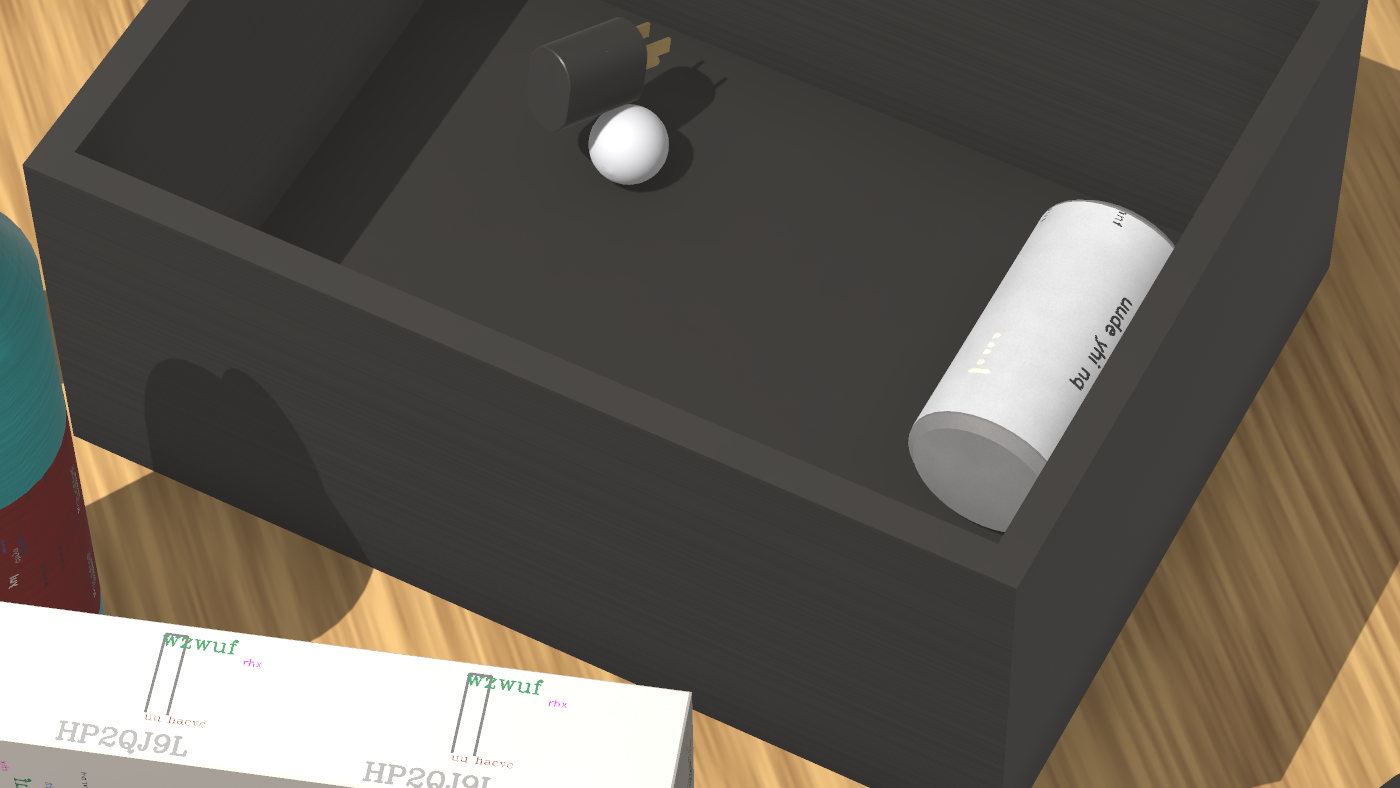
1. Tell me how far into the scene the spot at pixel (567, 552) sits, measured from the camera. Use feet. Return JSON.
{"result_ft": 6.2}
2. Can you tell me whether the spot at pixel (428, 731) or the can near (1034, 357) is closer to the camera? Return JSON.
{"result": "spot at pixel (428, 731)"}
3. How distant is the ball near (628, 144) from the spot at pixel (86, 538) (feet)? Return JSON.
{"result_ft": 1.0}
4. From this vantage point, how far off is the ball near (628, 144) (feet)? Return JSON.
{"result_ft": 6.7}
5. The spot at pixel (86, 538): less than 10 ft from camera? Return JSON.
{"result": true}
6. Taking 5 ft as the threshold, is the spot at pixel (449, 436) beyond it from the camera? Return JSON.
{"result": true}
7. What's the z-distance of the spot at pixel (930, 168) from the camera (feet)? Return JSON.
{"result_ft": 6.8}
